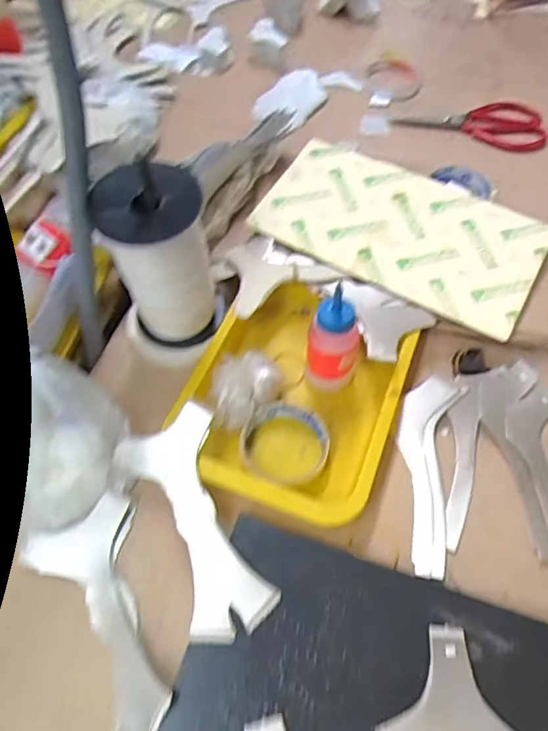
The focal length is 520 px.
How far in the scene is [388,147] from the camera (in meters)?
0.721

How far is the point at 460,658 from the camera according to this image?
39.3 centimetres

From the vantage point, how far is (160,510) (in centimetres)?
47.7

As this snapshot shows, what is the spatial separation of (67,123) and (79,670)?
17.49 inches

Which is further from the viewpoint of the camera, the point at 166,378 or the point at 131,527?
the point at 166,378

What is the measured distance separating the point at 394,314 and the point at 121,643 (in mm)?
394

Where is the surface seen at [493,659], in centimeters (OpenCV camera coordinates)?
(16.5, 22.2, 39.4)

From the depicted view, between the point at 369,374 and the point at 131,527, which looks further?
the point at 369,374

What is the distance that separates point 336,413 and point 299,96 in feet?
1.703

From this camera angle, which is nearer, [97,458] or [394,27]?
[97,458]

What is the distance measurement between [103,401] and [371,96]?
0.614 meters

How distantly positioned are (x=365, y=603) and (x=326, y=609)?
0.031 meters

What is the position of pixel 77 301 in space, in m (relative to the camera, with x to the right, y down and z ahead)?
(-0.200, -0.065, 0.531)

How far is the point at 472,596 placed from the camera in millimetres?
432

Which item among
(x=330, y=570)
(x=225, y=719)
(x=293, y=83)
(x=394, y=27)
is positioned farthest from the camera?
(x=394, y=27)

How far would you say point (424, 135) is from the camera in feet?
2.379

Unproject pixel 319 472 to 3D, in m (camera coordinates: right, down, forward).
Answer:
(0.042, 0.099, 0.480)

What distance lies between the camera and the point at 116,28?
0.917 meters

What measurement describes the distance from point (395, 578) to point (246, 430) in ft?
0.600

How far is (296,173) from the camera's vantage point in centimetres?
64.8

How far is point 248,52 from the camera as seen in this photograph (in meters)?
0.816

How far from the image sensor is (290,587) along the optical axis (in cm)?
42.4

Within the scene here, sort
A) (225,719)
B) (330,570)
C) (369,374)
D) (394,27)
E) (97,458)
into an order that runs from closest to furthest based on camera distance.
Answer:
(225,719) → (330,570) → (97,458) → (369,374) → (394,27)
